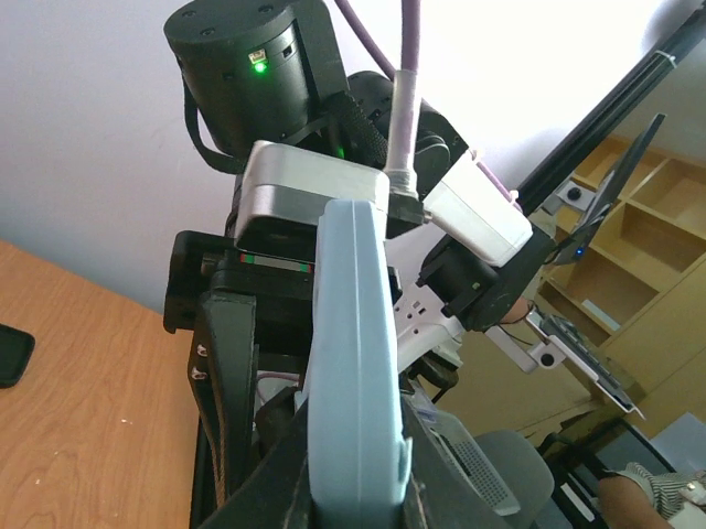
Tell me which of the spot at (53, 105) and the spot at (299, 162) is more distant from the lens.

The spot at (53, 105).

Tell me which of the spot at (577, 487) and the spot at (118, 461) is more distant from the lens.

The spot at (577, 487).

Tell me which of the spot at (60, 228) and the spot at (654, 207) is more distant from the lens.

The spot at (654, 207).

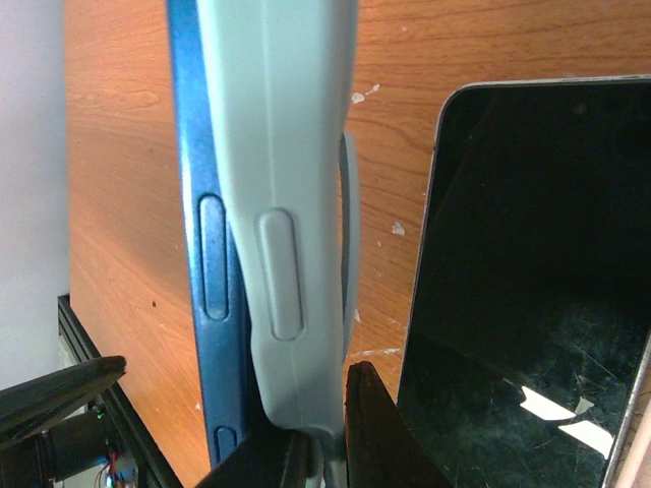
Tell me which of the spot at (390, 82) and the spot at (31, 134) is more distant from the lens.

The spot at (31, 134).

Tell me which of the spot at (533, 175) and the spot at (238, 114) is more distant from the lens.

The spot at (533, 175).

Tell me which of the spot at (30, 349) and the spot at (559, 42) is more distant from the lens.

The spot at (30, 349).

